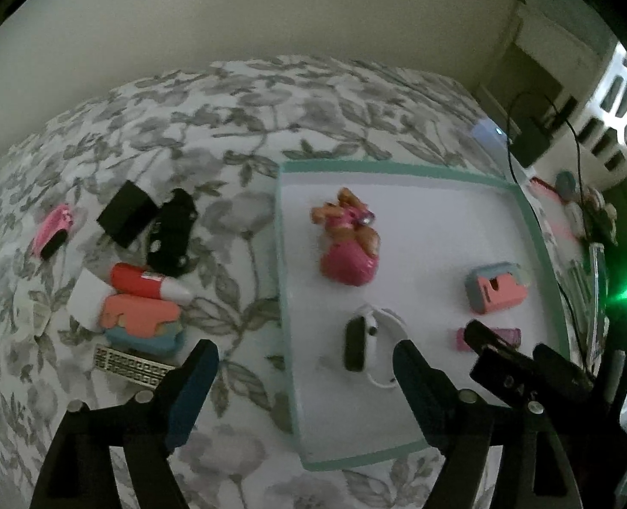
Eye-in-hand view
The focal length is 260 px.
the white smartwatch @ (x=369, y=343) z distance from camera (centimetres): 15.3
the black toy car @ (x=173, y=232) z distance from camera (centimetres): 18.6
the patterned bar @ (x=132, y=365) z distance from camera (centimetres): 14.8
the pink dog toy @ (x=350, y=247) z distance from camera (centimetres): 17.5
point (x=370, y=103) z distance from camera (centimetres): 31.4
